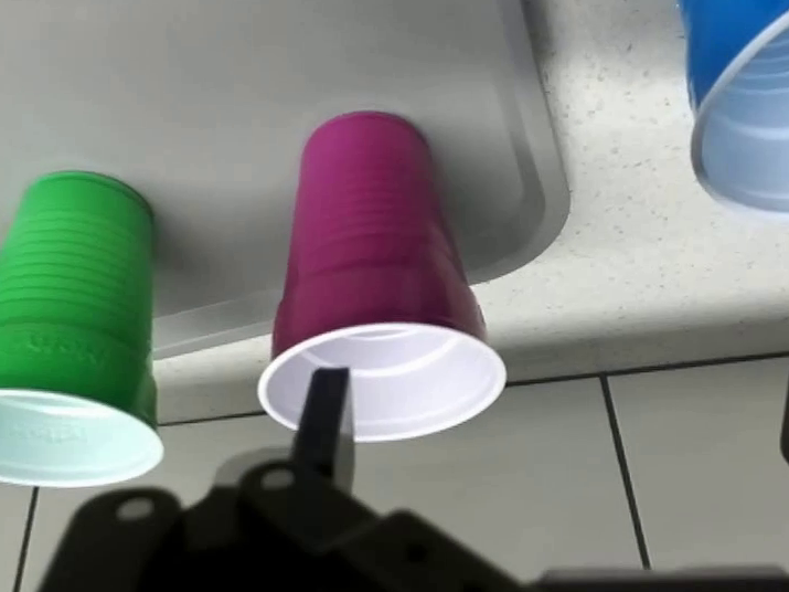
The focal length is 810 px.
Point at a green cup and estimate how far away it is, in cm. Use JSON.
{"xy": [35, 416], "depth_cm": 36.2}
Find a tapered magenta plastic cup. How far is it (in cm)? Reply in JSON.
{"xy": [379, 309], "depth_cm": 27.0}
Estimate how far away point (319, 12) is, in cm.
30.2
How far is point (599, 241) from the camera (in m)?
0.44
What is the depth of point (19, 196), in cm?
37.3
